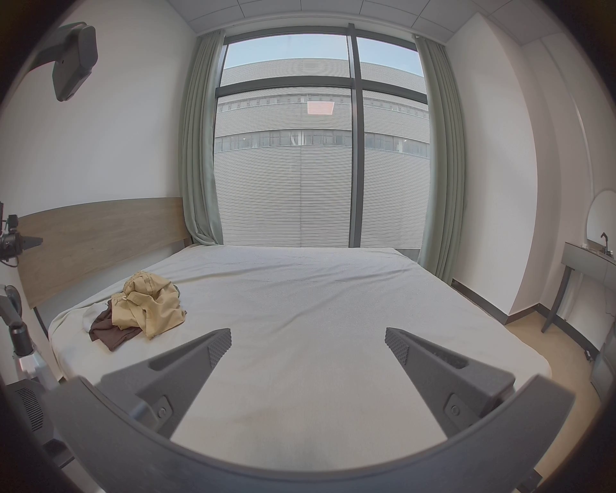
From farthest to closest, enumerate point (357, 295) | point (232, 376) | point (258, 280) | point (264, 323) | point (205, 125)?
point (205, 125), point (258, 280), point (357, 295), point (264, 323), point (232, 376)

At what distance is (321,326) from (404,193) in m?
1.456

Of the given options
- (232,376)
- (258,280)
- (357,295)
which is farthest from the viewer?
(258,280)

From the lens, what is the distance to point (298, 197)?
1523mm

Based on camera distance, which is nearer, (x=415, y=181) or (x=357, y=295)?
(x=357, y=295)

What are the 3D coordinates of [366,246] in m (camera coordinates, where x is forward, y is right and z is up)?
(1.509, 0.548, 0.007)

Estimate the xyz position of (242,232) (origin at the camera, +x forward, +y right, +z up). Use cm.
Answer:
(158.8, -64.8, 14.4)

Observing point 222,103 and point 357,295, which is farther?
point 222,103

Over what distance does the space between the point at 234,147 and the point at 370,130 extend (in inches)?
50.85

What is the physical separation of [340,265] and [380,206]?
30.81 inches

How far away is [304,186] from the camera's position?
4.926ft

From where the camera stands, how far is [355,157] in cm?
135.2

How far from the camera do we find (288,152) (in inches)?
55.68

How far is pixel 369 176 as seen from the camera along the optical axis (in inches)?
53.94

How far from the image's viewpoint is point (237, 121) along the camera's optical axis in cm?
131.6

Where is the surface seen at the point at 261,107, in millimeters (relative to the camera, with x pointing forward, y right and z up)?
(1293, -453, 1355)

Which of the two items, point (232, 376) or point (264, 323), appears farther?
point (264, 323)

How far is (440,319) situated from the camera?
0.478 meters

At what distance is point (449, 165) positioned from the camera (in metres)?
1.171

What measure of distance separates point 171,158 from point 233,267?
4.098ft

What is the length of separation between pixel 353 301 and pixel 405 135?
1.615 m

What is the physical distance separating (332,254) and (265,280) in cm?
60.9

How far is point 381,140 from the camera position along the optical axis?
129.1 cm
